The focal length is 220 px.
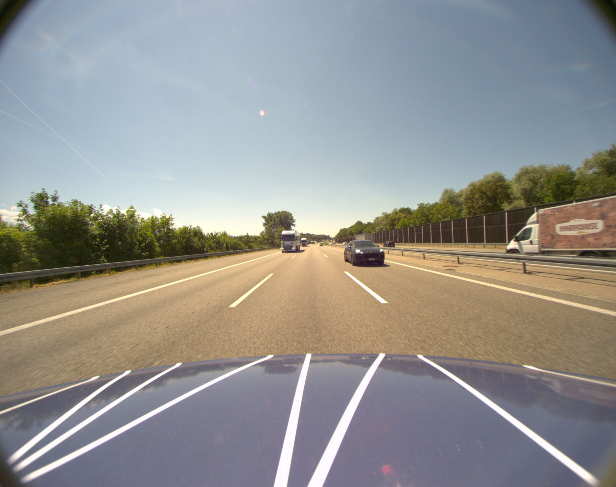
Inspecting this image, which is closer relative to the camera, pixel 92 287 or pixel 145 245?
pixel 92 287

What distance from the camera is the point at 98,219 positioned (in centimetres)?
1710

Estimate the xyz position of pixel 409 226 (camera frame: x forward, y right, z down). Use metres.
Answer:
(71.07, 32.95, -6.42)

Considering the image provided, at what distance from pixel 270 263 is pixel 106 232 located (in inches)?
521

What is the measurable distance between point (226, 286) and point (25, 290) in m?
8.97

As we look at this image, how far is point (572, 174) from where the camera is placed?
25538 mm

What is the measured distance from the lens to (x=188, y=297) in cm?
708

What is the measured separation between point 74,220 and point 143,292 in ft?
37.7

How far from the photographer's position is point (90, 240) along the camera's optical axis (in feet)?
50.3

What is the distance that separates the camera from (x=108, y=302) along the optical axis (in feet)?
22.3

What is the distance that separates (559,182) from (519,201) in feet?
55.8

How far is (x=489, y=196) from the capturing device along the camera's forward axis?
35852 mm

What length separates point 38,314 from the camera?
5.76 metres

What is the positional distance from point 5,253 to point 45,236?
298cm

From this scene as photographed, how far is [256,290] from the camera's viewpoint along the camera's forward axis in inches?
308

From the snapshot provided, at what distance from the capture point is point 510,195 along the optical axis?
115ft

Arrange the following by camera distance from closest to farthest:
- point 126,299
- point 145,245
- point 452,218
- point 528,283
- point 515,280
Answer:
point 126,299 → point 528,283 → point 515,280 → point 145,245 → point 452,218

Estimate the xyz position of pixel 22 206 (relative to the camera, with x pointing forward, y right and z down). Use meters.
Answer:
(14.04, -18.61, -2.58)

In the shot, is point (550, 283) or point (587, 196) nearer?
point (550, 283)

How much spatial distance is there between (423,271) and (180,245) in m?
28.3

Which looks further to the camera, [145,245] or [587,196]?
[587,196]

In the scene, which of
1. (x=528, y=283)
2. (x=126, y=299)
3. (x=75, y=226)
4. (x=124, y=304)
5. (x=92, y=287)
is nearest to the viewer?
(x=124, y=304)

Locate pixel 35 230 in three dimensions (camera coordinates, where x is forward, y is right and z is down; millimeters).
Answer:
(12817, -16209, -925)
